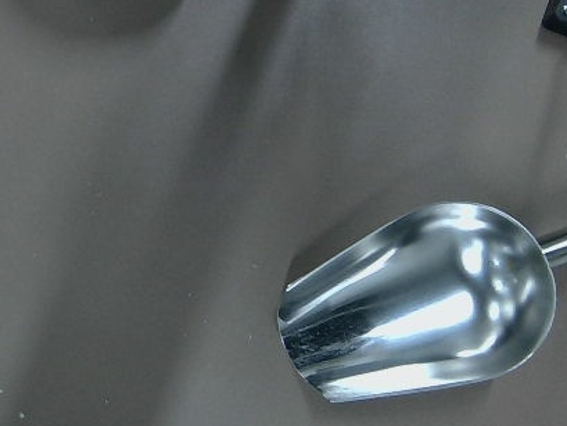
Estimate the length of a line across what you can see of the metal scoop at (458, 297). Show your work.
Real span: about 10.1 cm
Edge pixels: (444, 202), (472, 384)
Span in pixels = sqrt((472 - 444)^2 + (384 - 202)^2) = 184 px
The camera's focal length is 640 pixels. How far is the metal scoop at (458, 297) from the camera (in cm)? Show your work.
Depth = focal length * real span / span in pixels = 640 * 10.1 / 184 = 35.1 cm
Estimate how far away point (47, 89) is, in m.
0.414
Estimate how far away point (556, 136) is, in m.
0.399
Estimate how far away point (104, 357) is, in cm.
38.7
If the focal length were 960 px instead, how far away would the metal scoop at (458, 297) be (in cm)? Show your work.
Depth = focal length * real span / span in pixels = 960 * 10.1 / 184 = 52.7 cm
